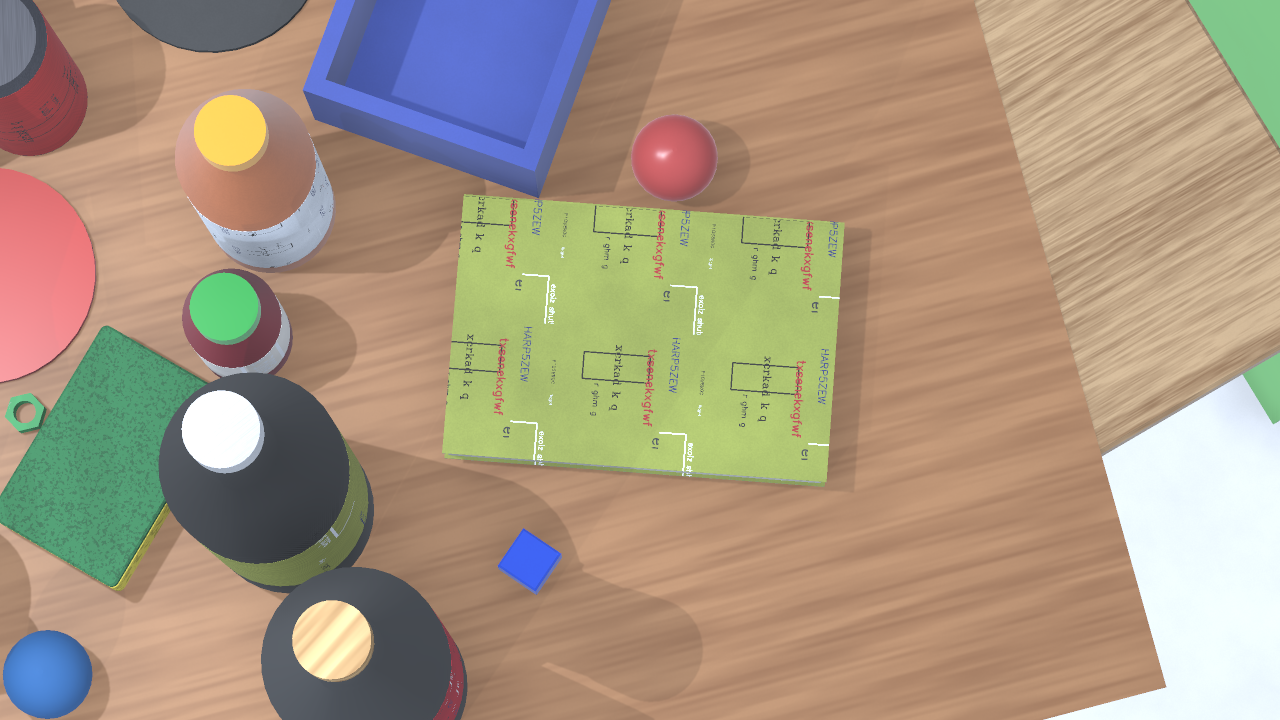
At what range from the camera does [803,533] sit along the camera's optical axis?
180.4cm

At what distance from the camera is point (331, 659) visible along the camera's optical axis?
1.495 metres

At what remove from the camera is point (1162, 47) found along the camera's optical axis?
6.024 feet

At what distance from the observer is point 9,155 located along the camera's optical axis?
6.001 ft

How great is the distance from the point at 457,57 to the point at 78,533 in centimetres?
28.1

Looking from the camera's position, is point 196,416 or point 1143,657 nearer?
point 196,416

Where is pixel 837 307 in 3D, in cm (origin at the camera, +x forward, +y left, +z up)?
(179.8, -9.0, 2.4)

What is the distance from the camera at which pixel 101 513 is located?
1776mm

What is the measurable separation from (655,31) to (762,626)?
281 mm

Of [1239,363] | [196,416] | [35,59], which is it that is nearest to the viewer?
[196,416]

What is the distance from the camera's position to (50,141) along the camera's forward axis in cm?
180.7

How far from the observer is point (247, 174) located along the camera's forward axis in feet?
5.458

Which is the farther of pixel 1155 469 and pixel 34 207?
pixel 1155 469

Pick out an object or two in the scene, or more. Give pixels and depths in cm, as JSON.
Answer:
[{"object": "bottle", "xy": [361, 652], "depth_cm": 149.6}]

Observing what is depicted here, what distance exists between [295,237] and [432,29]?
0.451 ft

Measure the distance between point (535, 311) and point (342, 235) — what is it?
100 mm

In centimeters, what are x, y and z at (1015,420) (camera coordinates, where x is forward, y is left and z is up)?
(181.1, -17.2, -2.8)

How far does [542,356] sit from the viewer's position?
70.66 inches
